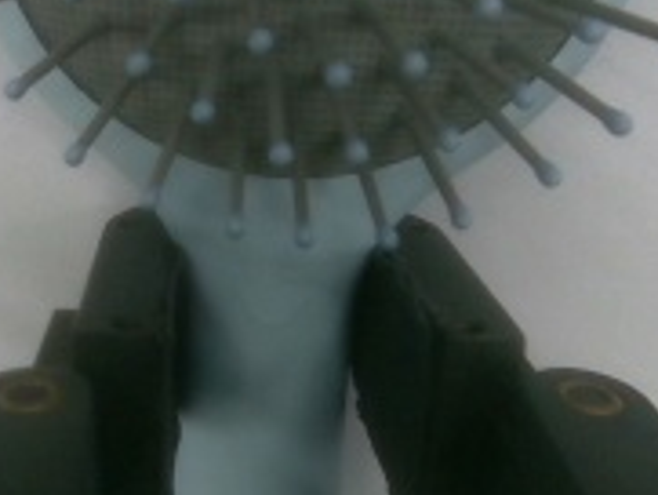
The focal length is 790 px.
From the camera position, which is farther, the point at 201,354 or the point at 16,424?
the point at 201,354

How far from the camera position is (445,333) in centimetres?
7.6

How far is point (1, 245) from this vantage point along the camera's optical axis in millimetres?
112

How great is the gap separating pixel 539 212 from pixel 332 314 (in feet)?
0.149

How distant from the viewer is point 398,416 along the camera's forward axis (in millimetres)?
84

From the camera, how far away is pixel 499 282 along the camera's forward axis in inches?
4.99

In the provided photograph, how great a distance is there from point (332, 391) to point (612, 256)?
56 millimetres

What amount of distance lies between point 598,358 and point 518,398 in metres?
0.068

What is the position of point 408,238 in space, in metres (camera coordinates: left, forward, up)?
(-0.009, 0.094, 0.001)

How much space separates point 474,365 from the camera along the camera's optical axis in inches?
2.98

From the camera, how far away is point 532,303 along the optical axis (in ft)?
0.424

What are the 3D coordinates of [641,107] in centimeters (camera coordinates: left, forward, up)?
(-4.3, 11.8, 2.0)

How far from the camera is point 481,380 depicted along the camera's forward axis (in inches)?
3.00

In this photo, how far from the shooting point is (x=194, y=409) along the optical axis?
9.1 cm

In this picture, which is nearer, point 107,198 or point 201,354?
point 201,354

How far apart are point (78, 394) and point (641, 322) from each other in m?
0.097

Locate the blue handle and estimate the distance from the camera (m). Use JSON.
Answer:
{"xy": [263, 376], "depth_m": 0.090}

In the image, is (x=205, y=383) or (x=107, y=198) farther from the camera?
(x=107, y=198)
